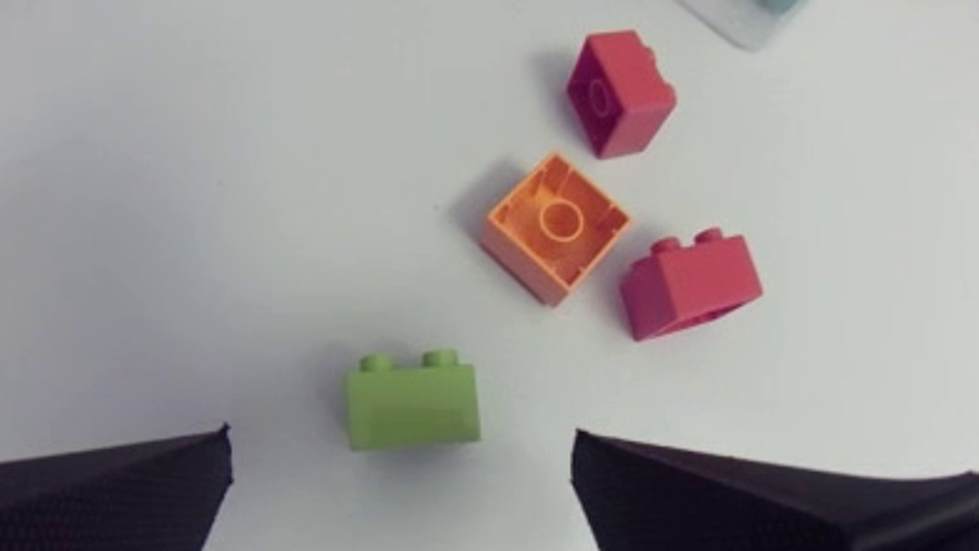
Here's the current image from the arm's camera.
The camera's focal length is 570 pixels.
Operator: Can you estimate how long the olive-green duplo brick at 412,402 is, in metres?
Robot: about 0.031 m
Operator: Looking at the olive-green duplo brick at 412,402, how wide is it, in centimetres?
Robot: about 1.9 cm
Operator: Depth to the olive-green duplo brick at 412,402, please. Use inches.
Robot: about 5.3 in
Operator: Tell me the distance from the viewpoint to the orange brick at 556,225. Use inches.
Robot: about 6.5 in
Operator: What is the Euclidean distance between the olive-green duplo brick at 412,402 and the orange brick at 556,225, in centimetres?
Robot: about 7.0 cm
